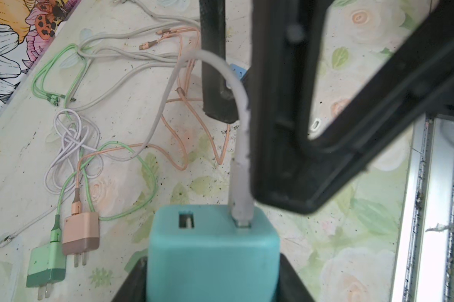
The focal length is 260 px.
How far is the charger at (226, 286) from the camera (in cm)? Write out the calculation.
True size ≈ 3.9 cm
Edges: (146, 282), (276, 289)
Apparent size = √((276 − 146)² + (289 − 282)²) = 130 px
Depth = focal length × true size / apparent size = 260 × 3.9 / 130 = 7.8 cm
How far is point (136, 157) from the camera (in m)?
0.404
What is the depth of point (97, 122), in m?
0.458
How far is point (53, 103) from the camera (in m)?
0.503
